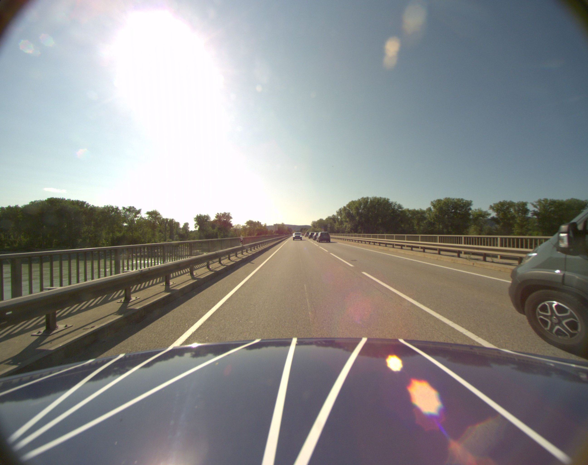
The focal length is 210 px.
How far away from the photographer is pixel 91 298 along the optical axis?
3.30 metres

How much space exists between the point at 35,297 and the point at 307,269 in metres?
7.62

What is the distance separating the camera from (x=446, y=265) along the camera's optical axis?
30.2 feet

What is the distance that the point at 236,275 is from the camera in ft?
27.9

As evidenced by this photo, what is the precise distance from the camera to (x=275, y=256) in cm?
1468

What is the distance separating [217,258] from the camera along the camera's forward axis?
8.56 meters

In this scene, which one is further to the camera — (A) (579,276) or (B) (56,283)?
(B) (56,283)

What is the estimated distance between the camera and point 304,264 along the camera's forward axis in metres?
10.6

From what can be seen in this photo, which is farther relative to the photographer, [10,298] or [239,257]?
[239,257]

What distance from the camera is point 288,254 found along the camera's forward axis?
634 inches

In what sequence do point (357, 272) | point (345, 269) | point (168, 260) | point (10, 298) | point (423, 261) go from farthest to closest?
point (423, 261), point (345, 269), point (357, 272), point (168, 260), point (10, 298)

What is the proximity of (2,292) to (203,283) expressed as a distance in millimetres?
3725

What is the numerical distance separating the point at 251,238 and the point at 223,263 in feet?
36.6

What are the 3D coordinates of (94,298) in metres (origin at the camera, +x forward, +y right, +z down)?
(3.33, -3.23, 1.02)

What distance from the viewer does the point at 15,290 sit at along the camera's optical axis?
341 centimetres

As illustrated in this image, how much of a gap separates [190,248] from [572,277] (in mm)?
10224

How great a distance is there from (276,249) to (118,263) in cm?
1528

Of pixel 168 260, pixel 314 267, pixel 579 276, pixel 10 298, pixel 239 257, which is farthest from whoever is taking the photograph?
pixel 239 257

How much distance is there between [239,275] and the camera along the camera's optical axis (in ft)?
27.5

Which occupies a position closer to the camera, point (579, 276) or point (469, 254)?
point (579, 276)

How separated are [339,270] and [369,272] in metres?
1.30

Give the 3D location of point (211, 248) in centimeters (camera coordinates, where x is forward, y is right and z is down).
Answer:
(1134, -457, 74)

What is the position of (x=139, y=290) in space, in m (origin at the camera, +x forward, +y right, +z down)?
(4.15, -3.14, 1.13)
